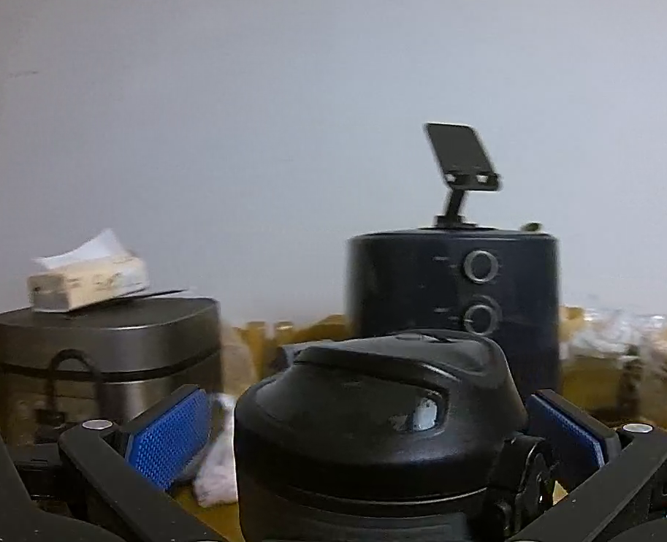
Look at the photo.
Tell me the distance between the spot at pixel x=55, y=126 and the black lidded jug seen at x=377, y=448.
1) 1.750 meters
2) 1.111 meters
2
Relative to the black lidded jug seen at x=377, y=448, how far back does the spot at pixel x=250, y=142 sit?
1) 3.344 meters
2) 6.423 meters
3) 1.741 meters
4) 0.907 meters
4
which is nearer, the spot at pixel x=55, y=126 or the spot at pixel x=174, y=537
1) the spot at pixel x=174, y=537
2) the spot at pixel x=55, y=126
1
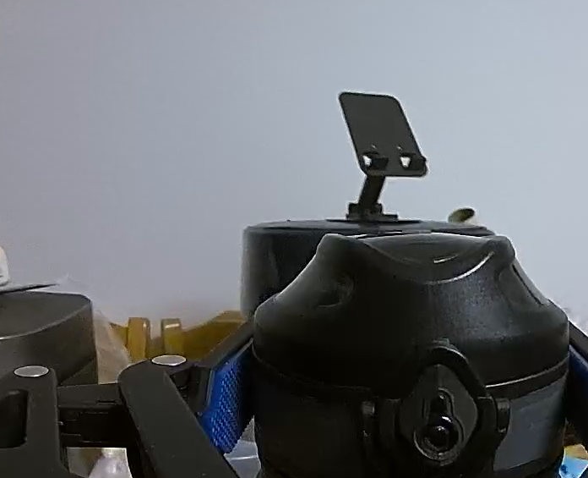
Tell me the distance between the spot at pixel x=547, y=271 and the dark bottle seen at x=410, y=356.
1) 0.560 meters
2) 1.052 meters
2
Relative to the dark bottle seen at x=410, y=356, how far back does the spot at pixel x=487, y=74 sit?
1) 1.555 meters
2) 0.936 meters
2
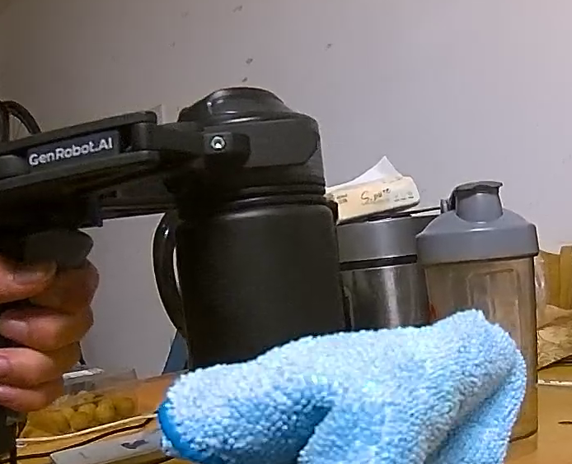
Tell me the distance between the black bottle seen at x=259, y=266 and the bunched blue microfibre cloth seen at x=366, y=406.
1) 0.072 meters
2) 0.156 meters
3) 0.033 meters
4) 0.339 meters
2
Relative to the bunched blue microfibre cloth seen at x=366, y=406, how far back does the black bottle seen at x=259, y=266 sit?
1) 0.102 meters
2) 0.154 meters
2
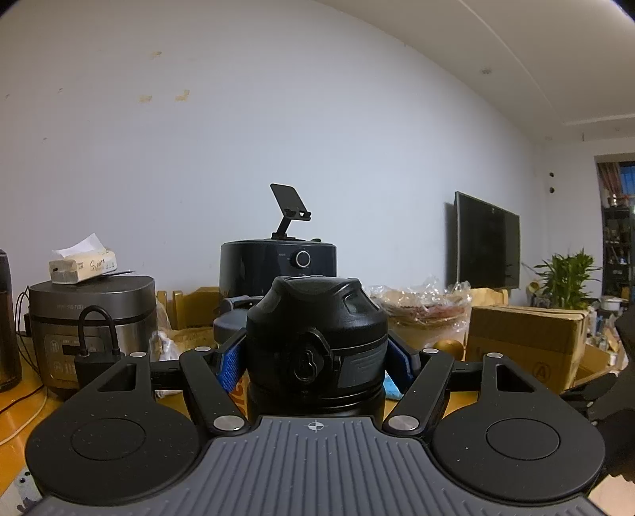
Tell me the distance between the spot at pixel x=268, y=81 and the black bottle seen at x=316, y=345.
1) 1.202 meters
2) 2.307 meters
1
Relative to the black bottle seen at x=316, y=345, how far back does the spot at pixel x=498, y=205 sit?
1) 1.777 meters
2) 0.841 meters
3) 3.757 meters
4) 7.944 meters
1
